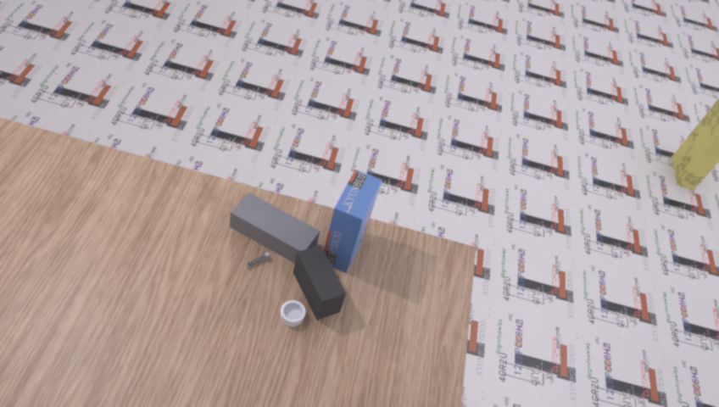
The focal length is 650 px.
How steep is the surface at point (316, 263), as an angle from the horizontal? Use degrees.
approximately 0°
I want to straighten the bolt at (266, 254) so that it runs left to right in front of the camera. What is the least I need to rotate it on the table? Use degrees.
approximately 38°
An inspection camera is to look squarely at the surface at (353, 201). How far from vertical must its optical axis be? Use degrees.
approximately 0°
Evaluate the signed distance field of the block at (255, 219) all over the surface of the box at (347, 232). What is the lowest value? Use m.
approximately 0.017 m
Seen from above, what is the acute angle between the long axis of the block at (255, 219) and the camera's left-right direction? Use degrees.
approximately 28°
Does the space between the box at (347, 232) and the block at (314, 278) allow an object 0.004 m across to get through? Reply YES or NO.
YES
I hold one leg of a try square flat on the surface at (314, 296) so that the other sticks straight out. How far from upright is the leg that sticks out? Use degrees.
approximately 89°
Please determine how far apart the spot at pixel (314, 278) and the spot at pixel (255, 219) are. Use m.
approximately 0.128 m
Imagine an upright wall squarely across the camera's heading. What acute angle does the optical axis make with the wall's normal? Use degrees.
approximately 49°
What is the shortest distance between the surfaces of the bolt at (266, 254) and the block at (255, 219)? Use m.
approximately 0.010 m
